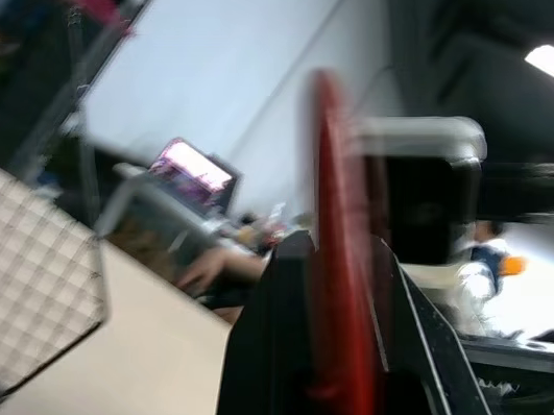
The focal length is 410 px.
- the surface at column 272, row 270 z distance from camera: 7.7 centimetres.
- the surface at column 33, row 212 range from camera: 50.9 centimetres.
- viewer distance to the surface at column 406, row 203: 13.4 centimetres.
